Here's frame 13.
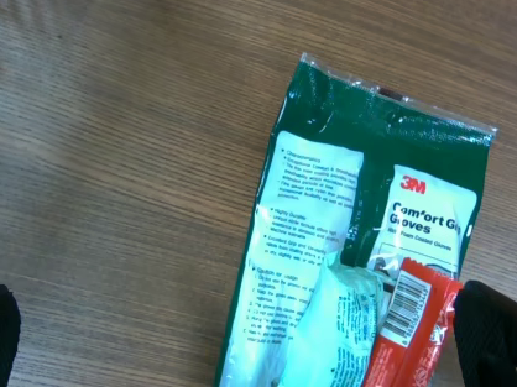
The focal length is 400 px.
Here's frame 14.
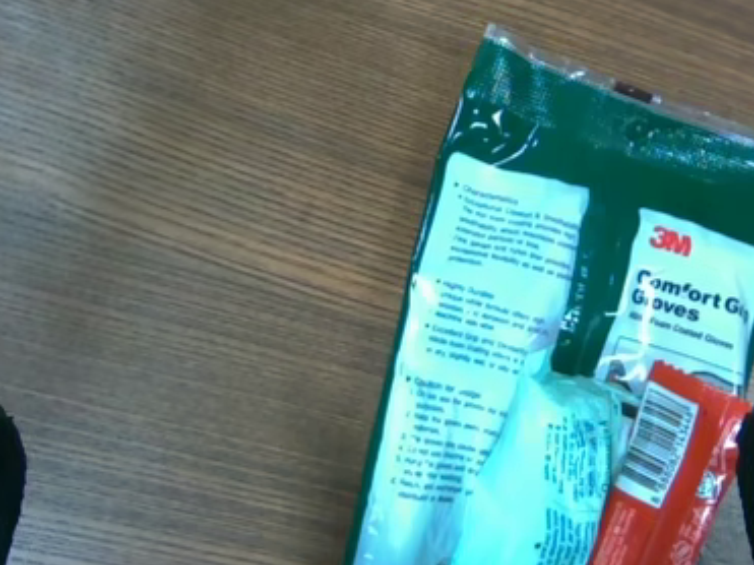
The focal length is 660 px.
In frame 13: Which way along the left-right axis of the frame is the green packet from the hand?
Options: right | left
right
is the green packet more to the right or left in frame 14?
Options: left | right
right
